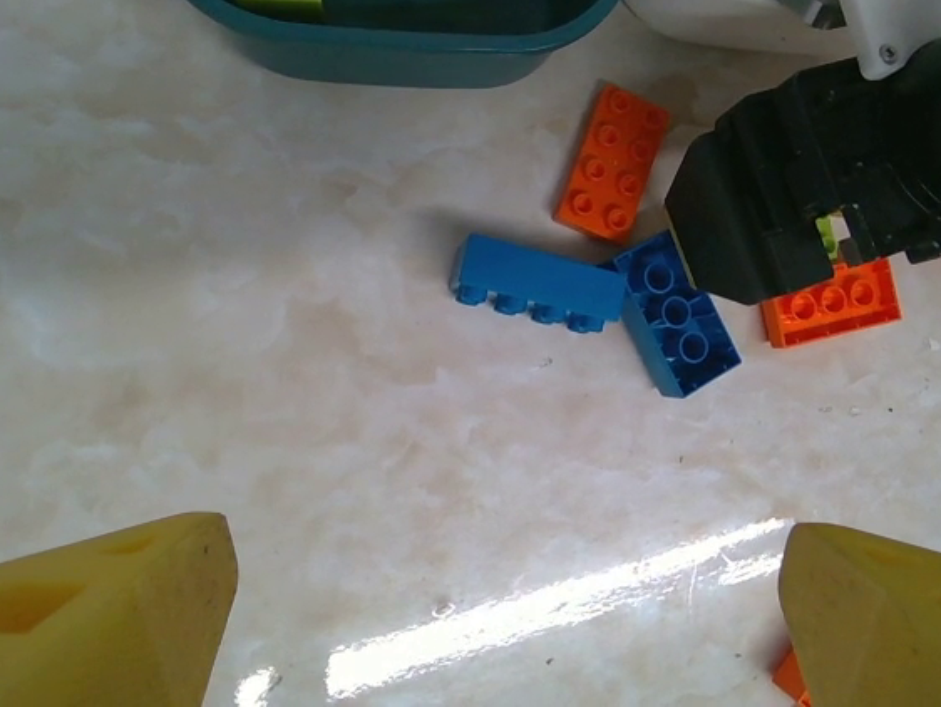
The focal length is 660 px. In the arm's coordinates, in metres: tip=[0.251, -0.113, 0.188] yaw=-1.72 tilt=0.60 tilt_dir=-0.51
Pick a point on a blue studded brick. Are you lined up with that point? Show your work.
Blue studded brick: at (673, 314)
Going straight down, the gripper lands at: (405, 437)
Gap right in the image ≈ 0.108 m
Gap up in the image ≈ 0.051 m
Image right, in the arm's axes = (cos(yaw), sin(yaw)) = (cos(-1.72), sin(-1.72)) = (-0.149, -0.989)
Image up, in the arm's axes = (-sin(yaw), cos(yaw)) = (0.989, -0.149)
Move = gap right × image right + gap up × image up = 0.108 × (-0.149, -0.989) + 0.051 × (0.989, -0.149) = (0.034, -0.114) m
New position = tip + move = (0.251, -0.113) + (0.034, -0.114) = (0.285, -0.227) m
Distance to move = √(0.034² + (-0.114)²) = 0.119 m
Lined up (within 0.02 m)? 0.119 ≥ 0.02, so no
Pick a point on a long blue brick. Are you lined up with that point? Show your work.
Long blue brick: at (538, 285)
Going straight down, the gripper lands at: (405, 437)
Gap right in the image ≈ 0.046 m
Gap up in the image ≈ 0.058 m
Image right, in the arm's axes = (cos(yaw), sin(yaw)) = (cos(-1.72), sin(-1.72)) = (-0.149, -0.989)
Image up, in the arm's axes = (-sin(yaw), cos(yaw)) = (0.989, -0.149)
Move = gap right × image right + gap up × image up = 0.046 × (-0.149, -0.989) + 0.058 × (0.989, -0.149) = (0.051, -0.054) m
New position = tip + move = (0.251, -0.113) + (0.051, -0.054) = (0.302, -0.167) m
Distance to move = √(0.051² + (-0.054)²) = 0.074 m
Lined up (within 0.02 m)? 0.074 ≥ 0.02, so no
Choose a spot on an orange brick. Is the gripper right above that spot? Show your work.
Orange brick: at (613, 158)
Going straight down, the gripper lands at: (405, 437)
Gap right in the image ≈ 0.084 m
Gap up in the image ≈ 0.118 m
Image right, in the arm's axes = (cos(yaw), sin(yaw)) = (cos(-1.72), sin(-1.72)) = (-0.149, -0.989)
Image up, in the arm's axes = (-sin(yaw), cos(yaw)) = (0.989, -0.149)
Move = gap right × image right + gap up × image up = 0.084 × (-0.149, -0.989) + 0.118 × (0.989, -0.149) = (0.104, -0.101) m
New position = tip + move = (0.251, -0.113) + (0.104, -0.101) = (0.355, -0.214) m
Distance to move = √(0.104² + (-0.101)²) = 0.145 m
Lined up (within 0.02 m)? 0.145 ≥ 0.02, so no
